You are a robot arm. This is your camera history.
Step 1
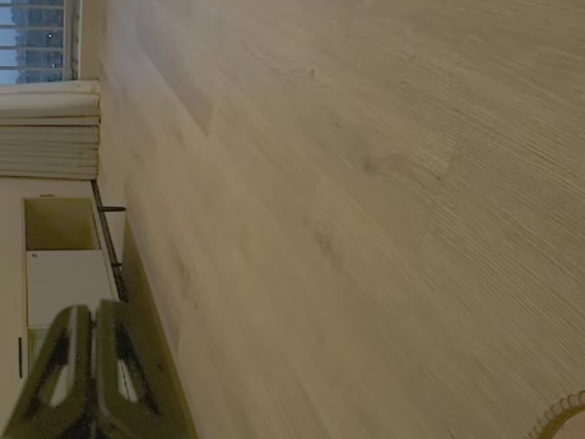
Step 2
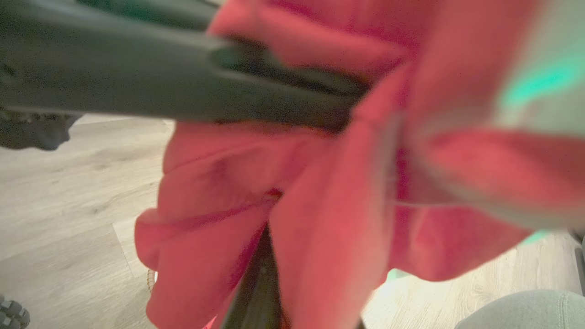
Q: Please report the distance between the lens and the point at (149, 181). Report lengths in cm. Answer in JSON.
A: {"estimate_cm": 71.9}
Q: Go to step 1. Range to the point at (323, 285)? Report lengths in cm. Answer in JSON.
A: {"estimate_cm": 111.4}
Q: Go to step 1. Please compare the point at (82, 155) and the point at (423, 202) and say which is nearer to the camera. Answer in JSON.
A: {"estimate": "point at (423, 202)"}
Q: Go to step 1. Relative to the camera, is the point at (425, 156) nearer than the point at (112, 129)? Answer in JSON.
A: {"estimate": true}
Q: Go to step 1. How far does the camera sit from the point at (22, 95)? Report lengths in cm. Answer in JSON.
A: {"estimate_cm": 349.8}
